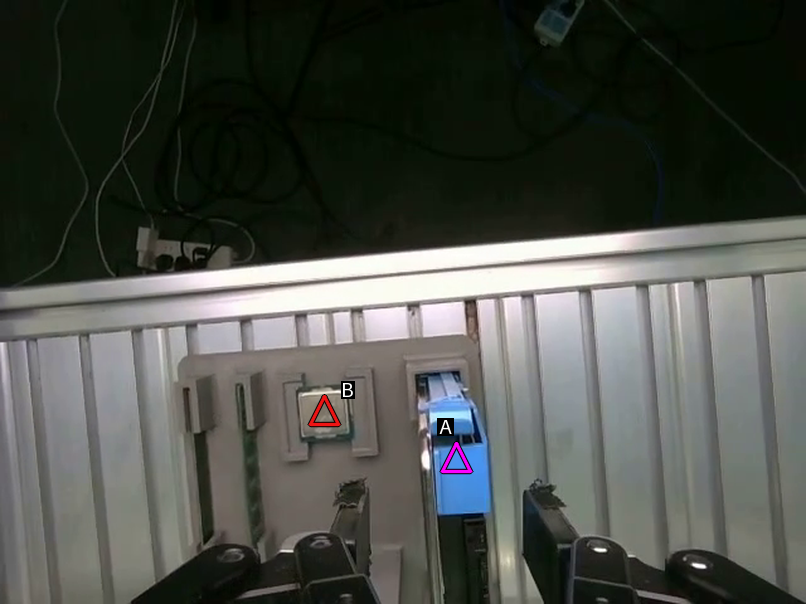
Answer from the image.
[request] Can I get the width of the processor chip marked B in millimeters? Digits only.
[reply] 35
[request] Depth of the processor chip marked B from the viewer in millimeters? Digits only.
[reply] 330
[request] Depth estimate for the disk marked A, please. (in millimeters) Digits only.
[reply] 190
